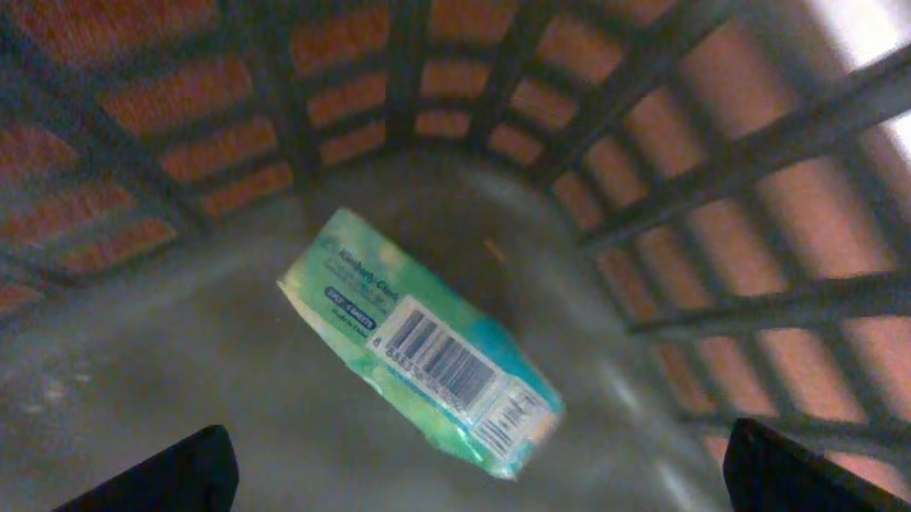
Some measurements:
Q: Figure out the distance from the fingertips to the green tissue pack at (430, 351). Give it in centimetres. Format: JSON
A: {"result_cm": 3.5}
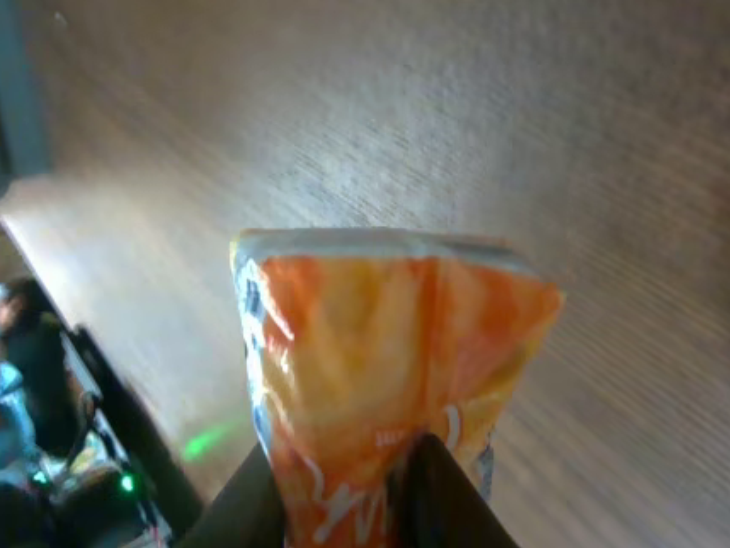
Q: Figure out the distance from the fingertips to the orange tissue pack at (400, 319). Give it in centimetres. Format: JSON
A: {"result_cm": 3.1}
